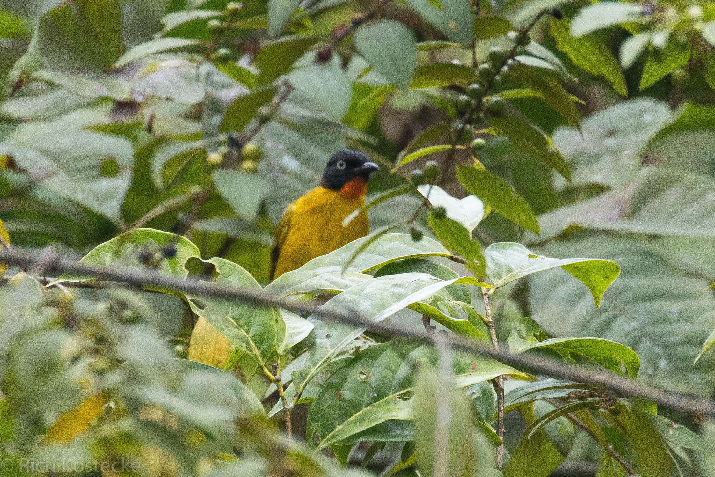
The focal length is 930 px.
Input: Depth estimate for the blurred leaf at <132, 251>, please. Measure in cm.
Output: 63.3 cm.
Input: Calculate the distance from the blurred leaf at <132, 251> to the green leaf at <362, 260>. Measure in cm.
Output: 16.1 cm.
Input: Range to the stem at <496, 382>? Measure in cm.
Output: 62.1 cm.
